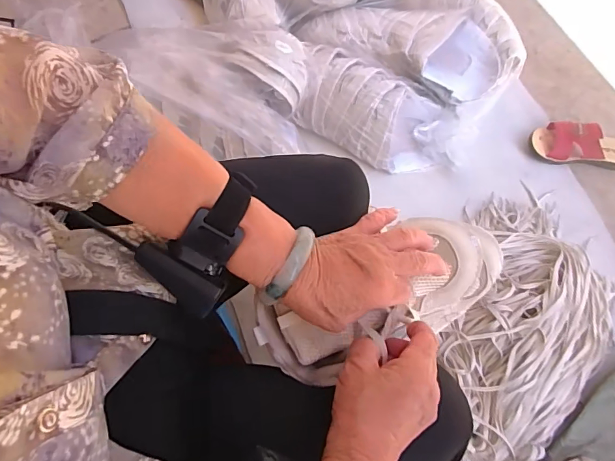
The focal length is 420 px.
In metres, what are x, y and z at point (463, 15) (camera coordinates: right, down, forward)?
(0.320, -0.443, 0.845)

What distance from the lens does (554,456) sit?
0.766 meters

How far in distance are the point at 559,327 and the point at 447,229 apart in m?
0.476

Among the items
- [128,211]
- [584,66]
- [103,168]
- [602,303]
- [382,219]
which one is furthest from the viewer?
[584,66]

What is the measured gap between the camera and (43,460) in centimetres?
19.5

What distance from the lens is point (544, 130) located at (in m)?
0.941

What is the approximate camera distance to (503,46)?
32.22 inches

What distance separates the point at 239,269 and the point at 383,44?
69.4cm

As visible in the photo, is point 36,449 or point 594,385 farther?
point 594,385

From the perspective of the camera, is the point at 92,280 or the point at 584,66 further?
the point at 584,66

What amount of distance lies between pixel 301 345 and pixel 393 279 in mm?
106

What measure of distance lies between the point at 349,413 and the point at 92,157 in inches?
9.13

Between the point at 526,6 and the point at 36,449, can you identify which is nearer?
the point at 36,449

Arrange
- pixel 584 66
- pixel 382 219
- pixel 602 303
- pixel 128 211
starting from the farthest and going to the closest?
pixel 584 66 > pixel 602 303 > pixel 382 219 > pixel 128 211

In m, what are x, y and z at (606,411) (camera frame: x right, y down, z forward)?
(0.532, 0.319, 0.784)

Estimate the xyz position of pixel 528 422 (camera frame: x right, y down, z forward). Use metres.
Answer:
(0.361, 0.313, 0.721)

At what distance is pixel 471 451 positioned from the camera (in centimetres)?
69.6

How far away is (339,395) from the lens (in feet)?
1.002

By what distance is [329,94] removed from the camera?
0.789 meters

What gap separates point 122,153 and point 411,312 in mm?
272

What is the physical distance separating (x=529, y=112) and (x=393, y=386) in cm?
87.5

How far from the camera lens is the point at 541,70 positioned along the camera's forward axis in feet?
3.345

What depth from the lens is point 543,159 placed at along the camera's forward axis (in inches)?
36.94
